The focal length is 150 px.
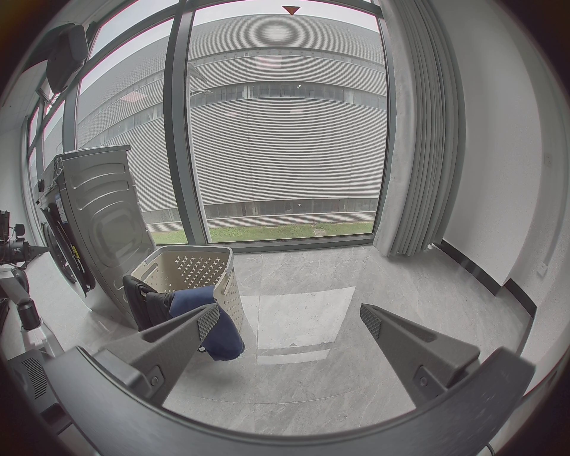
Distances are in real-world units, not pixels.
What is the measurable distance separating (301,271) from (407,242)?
2.629 ft

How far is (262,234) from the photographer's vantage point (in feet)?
3.908

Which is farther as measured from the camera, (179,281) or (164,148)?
(164,148)

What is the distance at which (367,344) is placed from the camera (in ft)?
1.638

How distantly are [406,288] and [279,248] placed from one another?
0.898 m

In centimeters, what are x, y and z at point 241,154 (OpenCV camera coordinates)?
(-28.4, -47.7, 92.9)

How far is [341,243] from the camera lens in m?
1.189

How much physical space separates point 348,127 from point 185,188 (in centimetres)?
115.8

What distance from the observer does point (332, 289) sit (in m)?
0.804

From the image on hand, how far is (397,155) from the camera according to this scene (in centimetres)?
77.6

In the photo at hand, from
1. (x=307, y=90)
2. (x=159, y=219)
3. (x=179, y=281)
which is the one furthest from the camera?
(x=159, y=219)

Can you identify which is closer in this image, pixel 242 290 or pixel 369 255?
pixel 242 290

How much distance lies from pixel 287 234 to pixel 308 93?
1013 mm

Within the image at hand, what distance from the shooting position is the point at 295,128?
2.904ft

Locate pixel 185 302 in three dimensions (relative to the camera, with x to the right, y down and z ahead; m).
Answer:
(-0.259, 0.196, 0.335)

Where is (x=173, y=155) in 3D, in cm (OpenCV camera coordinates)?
(-65.9, -42.8, 73.8)

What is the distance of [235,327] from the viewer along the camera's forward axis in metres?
0.390

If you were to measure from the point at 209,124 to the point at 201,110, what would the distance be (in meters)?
0.118

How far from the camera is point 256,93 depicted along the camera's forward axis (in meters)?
0.766

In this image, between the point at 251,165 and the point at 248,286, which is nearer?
the point at 248,286

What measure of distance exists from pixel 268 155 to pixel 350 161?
574 mm

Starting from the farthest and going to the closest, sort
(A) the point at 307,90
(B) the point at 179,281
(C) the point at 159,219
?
(C) the point at 159,219, (A) the point at 307,90, (B) the point at 179,281

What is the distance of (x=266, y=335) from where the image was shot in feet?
1.888
